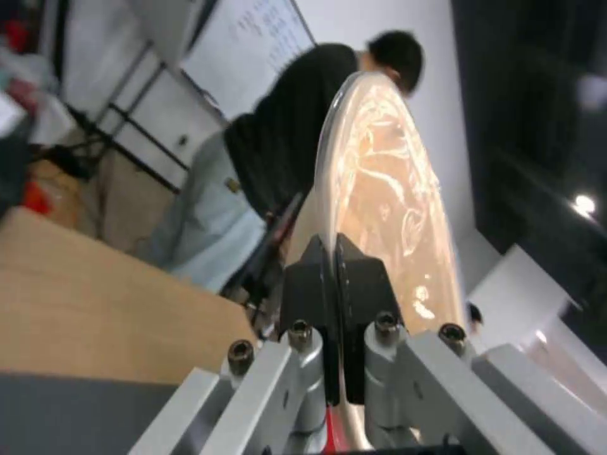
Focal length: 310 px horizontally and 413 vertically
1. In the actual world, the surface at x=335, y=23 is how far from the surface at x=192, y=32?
I'd say 161.4 cm.
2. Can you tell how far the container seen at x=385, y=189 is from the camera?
The camera is 21.2 cm from the container seen at x=385, y=189.
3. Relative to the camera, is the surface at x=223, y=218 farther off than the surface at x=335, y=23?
Nope
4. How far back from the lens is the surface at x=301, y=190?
Maybe 122.9 cm.
